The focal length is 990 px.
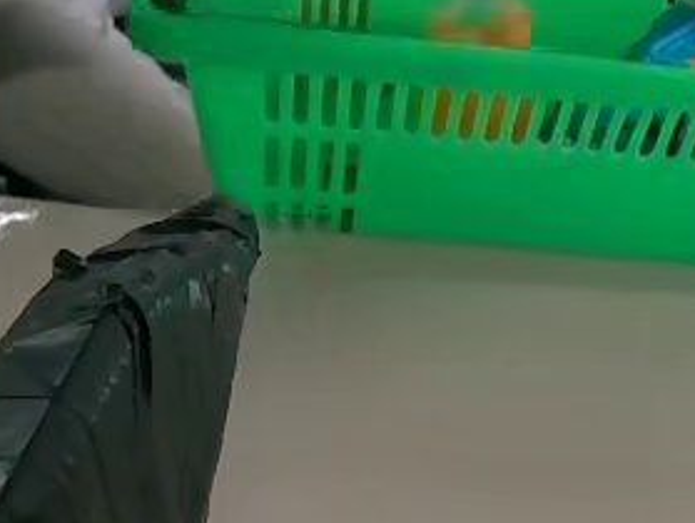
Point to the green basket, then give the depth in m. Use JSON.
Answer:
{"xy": [566, 108], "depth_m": 0.403}

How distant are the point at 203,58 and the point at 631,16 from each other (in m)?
0.394

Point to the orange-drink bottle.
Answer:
[479, 31]

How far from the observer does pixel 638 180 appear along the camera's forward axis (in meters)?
0.437

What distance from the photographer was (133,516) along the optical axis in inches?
2.97

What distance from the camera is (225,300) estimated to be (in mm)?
93

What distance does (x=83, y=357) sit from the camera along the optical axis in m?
0.071

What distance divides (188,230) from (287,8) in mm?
588

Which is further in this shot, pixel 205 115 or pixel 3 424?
pixel 205 115

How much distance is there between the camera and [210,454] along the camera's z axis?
0.093m

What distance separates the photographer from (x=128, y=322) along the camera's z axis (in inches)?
2.96

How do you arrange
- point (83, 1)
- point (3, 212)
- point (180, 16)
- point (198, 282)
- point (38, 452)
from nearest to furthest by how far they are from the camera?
point (38, 452)
point (198, 282)
point (180, 16)
point (3, 212)
point (83, 1)

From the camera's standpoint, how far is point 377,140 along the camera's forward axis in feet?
1.386

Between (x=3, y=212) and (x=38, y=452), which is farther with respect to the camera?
(x=3, y=212)

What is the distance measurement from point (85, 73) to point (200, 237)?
0.807m

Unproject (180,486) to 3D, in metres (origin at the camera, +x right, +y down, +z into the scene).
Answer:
(-0.013, 0.018, 0.085)

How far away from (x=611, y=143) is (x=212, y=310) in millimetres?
358

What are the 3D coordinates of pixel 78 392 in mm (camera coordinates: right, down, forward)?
(-17, 8, 69)

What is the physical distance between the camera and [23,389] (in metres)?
0.068
